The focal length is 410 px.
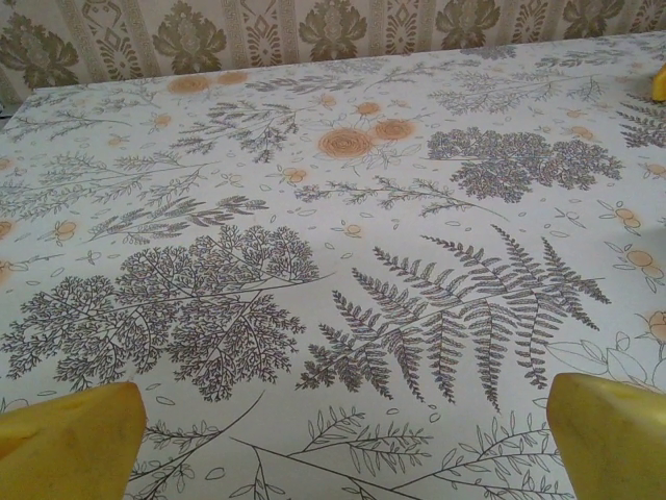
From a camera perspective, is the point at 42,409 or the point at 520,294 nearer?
the point at 42,409

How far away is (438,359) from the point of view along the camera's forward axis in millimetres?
181

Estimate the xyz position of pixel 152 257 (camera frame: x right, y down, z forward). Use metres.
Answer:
(-0.105, 0.004, 0.229)

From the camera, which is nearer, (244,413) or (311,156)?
(244,413)

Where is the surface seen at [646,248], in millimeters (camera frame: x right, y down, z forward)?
(173, -1, 223)

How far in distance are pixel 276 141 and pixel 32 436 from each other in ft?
0.886

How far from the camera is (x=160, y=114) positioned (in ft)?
1.133

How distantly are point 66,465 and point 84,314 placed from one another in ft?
0.519

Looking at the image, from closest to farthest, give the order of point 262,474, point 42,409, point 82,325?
1. point 42,409
2. point 262,474
3. point 82,325

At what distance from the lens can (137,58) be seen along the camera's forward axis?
1.305 feet

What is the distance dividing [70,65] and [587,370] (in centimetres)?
48.8

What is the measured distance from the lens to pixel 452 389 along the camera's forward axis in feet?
0.563

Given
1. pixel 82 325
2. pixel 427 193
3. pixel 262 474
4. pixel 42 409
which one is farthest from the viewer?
pixel 427 193

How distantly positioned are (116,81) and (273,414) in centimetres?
37.6

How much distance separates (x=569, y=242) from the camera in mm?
229

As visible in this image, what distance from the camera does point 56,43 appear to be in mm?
377

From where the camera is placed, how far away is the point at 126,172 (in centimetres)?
28.7

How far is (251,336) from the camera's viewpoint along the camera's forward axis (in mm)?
192

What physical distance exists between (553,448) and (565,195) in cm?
16.3

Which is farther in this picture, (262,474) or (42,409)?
(262,474)

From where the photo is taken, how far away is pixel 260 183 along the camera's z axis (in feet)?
0.895

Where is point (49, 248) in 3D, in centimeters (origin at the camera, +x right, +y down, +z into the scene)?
(-16.9, -0.1, 23.6)

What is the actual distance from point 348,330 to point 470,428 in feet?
0.219
